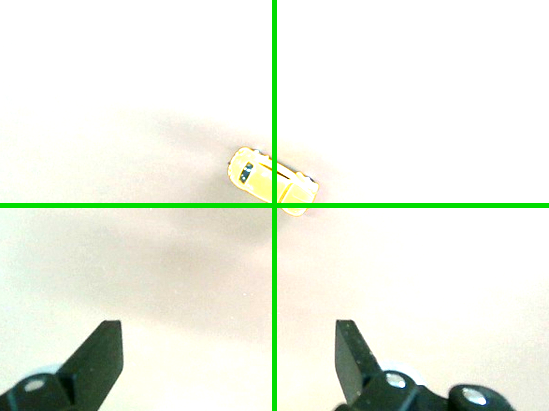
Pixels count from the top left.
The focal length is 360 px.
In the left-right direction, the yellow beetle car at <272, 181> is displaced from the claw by 32 millimetres right.
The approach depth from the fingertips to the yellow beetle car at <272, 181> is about 243 millimetres.
